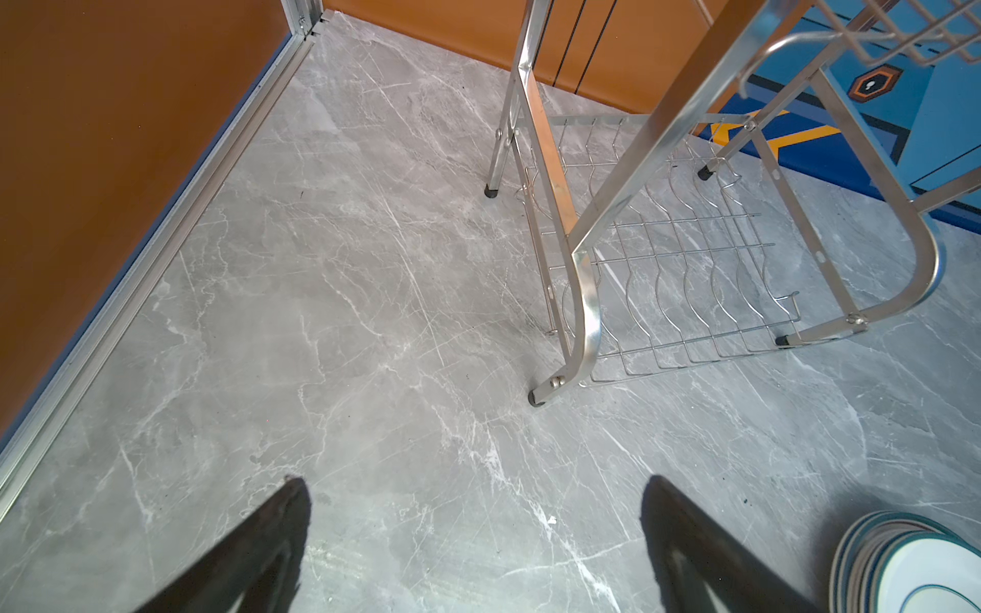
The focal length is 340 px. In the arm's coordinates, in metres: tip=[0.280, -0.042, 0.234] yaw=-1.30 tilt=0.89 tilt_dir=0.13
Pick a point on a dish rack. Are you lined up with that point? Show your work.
Dish rack: pixel (666, 297)
Where the gripper would land if lowered straight down: (430, 474)
Offset right in the picture: about 0.263 m
Offset up in the picture: about 0.170 m
Picture right, in the arm's axes = (cos(yaw), sin(yaw)) = (cos(-1.30), sin(-1.30)) = (0.267, -0.964)
Picture up, in the arm's axes = (-sin(yaw), cos(yaw)) = (0.964, 0.267)
Move = offset right * picture right + offset up * picture up = 0.263 * (0.267, -0.964) + 0.170 * (0.964, 0.267) = (0.234, -0.208) m
Goal = tip + move = (0.280, -0.042) + (0.234, -0.208) = (0.514, -0.250) m
Distance to move = sqrt(0.234^2 + (-0.208)^2) = 0.313 m
Lined up (within 0.02 m)? 0.313 >= 0.02, so no
